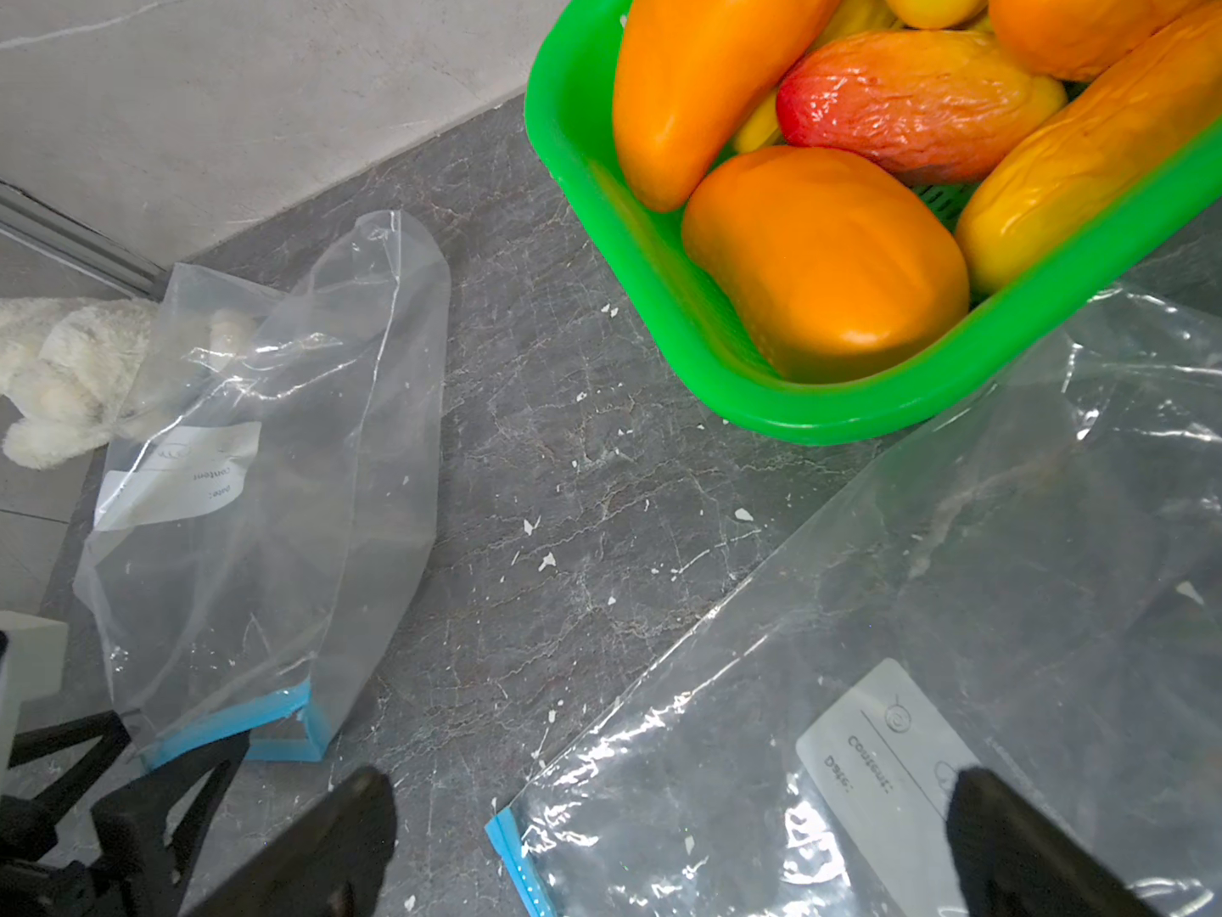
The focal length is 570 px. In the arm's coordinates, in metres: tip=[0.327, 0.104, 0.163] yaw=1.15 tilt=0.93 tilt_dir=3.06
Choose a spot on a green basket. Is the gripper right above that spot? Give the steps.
Green basket: pixel (822, 416)
Going straight down, the gripper lands at: (842, 751)
Offset right in the picture ≈ 0.020 m (measured parallel to the ground, though from here the point appears left of the landing spot)
Offset up in the picture ≈ 0.088 m
Picture right, in the arm's axes = (cos(yaw), sin(yaw)) = (cos(1.15), sin(1.15)) = (0.408, 0.913)
Picture up, in the arm's axes = (-sin(yaw), cos(yaw)) = (-0.913, 0.408)
Move = offset right · picture right + offset up · picture up = 0.020 · (0.408, 0.913) + 0.088 · (-0.913, 0.408) = (-0.072, 0.054) m
Goal = tip + move = (0.327, 0.104) + (-0.072, 0.054) = (0.255, 0.158) m
Length of the move = √((-0.072)² + 0.054²) = 0.090 m
Lined up (within 0.02 m)? 0.090 ≥ 0.02, so no
